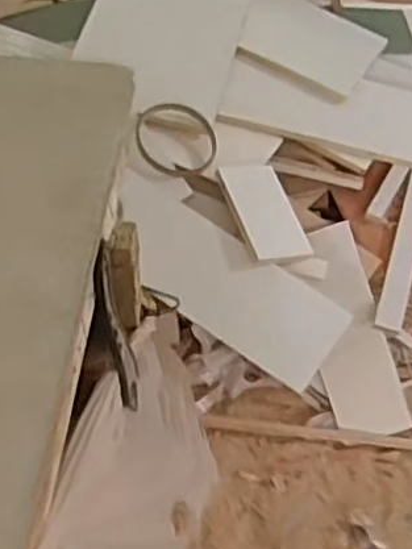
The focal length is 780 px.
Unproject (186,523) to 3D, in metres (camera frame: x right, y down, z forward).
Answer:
(-0.032, 0.402, 1.231)

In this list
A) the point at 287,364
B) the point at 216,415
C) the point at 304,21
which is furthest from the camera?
the point at 304,21

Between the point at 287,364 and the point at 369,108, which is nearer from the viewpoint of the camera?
the point at 287,364

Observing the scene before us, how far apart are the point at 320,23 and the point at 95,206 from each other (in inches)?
41.90

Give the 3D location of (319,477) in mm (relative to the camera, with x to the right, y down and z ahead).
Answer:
(224, 400, 1499)

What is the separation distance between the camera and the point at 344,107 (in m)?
1.65

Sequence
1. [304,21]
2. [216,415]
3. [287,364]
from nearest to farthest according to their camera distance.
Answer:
[287,364], [216,415], [304,21]

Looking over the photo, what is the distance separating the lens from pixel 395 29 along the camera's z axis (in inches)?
75.08

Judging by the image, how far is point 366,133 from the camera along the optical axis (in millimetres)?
1656

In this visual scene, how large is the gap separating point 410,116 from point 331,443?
0.71 metres

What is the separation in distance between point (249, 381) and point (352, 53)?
78.2 centimetres

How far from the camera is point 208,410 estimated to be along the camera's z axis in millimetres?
1563

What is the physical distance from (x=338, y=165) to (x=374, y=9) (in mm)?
499

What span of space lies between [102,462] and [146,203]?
585mm

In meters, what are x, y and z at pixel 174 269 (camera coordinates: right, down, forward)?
(-0.055, -0.008, 1.386)

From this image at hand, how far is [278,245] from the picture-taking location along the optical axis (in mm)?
1402

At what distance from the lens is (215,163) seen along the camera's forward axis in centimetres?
150.1

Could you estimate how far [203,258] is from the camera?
4.553 ft

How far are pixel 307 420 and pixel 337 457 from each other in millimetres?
95

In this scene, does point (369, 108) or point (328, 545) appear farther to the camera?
point (369, 108)

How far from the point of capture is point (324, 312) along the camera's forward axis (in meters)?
1.37

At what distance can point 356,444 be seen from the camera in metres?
1.53

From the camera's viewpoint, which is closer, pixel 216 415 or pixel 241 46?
pixel 216 415
